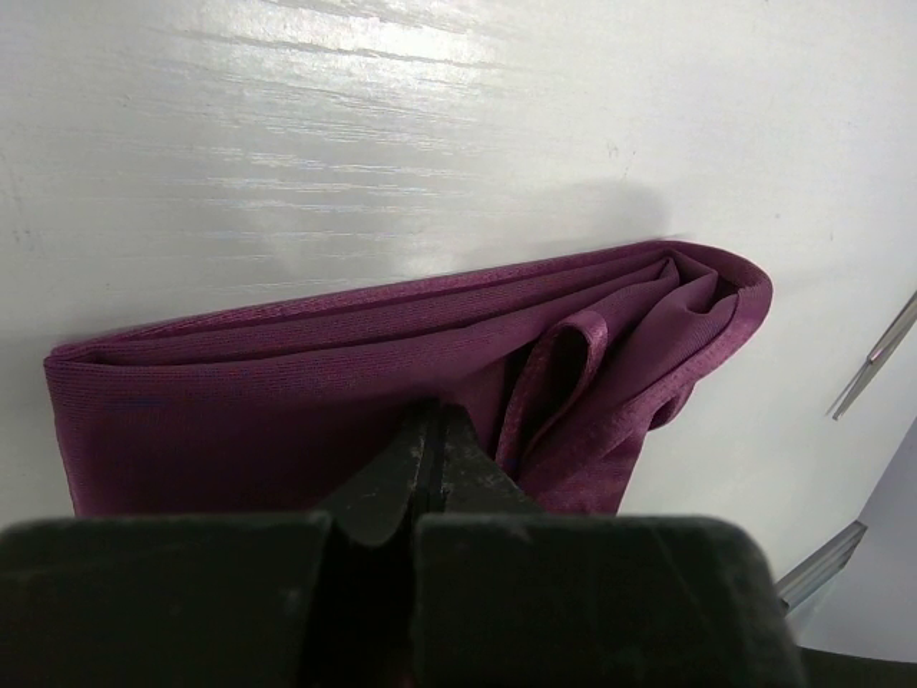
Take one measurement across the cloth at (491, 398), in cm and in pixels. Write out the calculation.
Physical size ≈ 15.1 cm
Edge pixels: (66, 468), (722, 361)
Size in pixels = √((722 − 66)² + (468 − 361)²) = 665 px
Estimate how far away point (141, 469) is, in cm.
10.6
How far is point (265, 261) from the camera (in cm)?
10.8
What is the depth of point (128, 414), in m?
0.10
